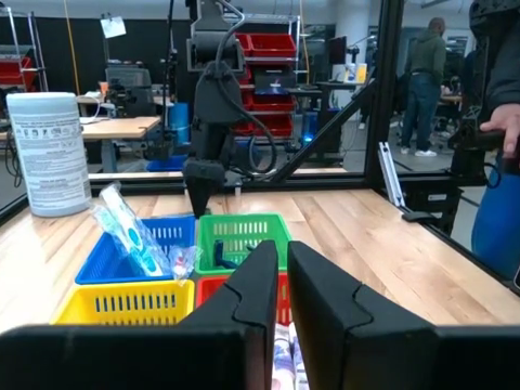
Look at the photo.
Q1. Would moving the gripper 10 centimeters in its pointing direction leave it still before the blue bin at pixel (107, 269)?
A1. yes

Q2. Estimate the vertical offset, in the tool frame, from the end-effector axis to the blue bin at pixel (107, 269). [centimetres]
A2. down: 14.9 centimeters

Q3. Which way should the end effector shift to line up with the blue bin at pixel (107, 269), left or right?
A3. left

